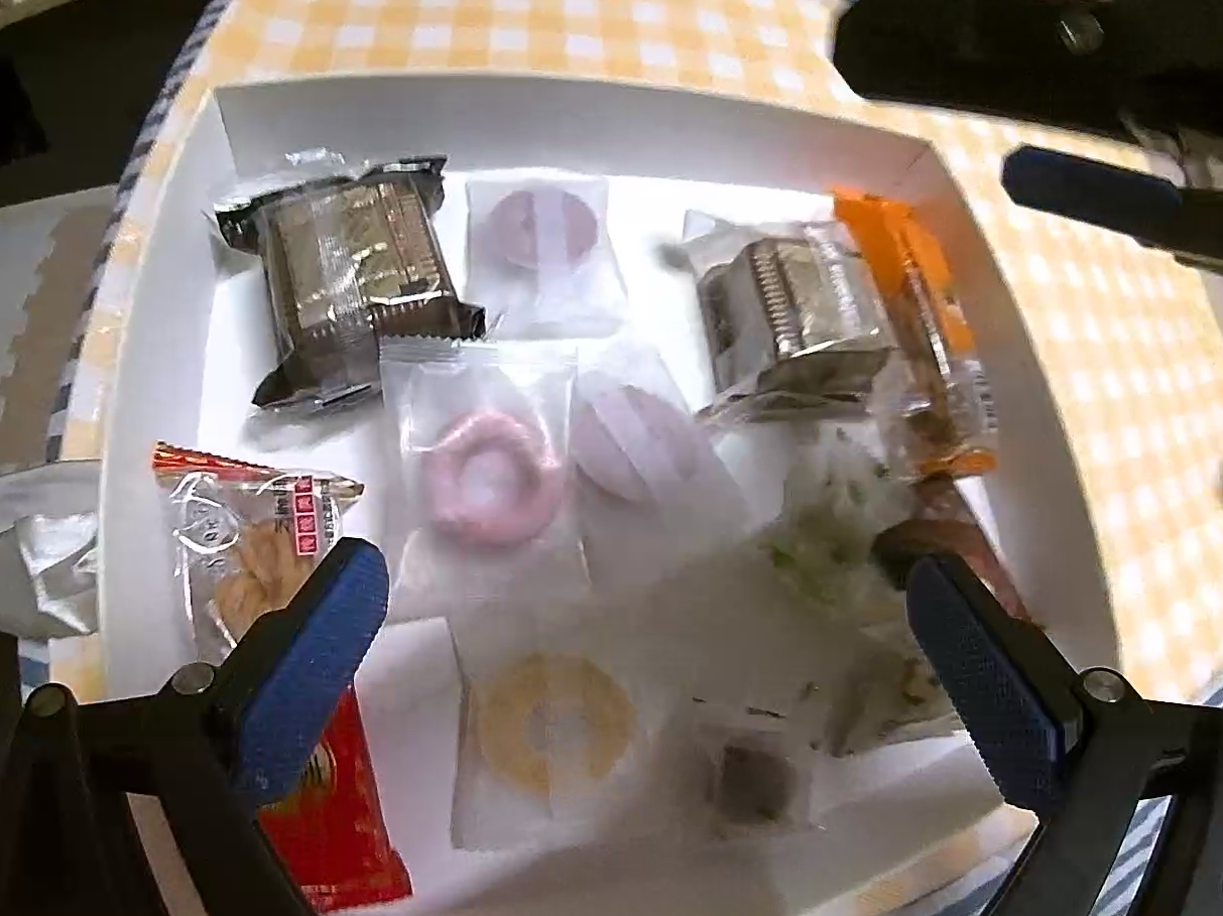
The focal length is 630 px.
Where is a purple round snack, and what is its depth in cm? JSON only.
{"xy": [624, 468], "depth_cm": 20.3}
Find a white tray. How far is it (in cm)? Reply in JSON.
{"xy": [602, 905], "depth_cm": 13.3}
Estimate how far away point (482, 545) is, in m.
0.180
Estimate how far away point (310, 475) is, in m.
0.163
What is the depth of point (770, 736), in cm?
16.8
